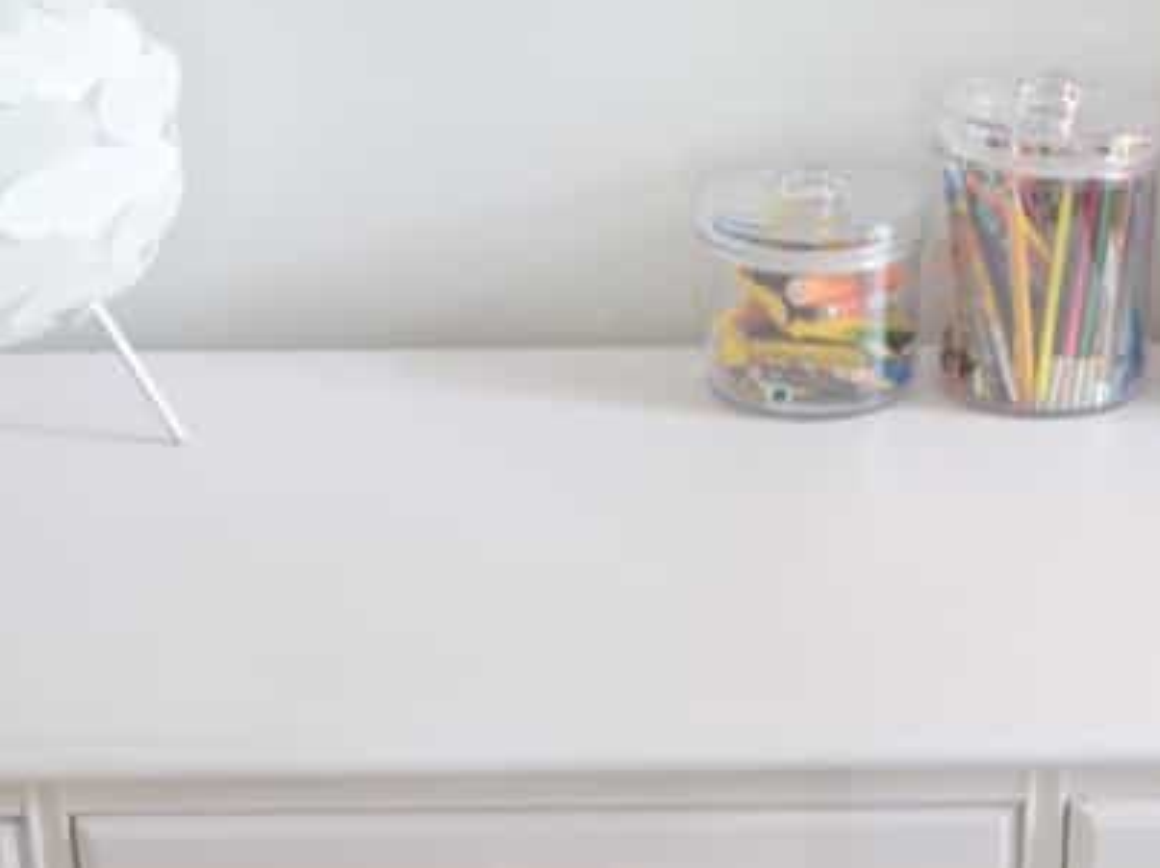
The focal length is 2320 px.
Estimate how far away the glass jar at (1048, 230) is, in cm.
165.8
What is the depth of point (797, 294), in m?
1.66
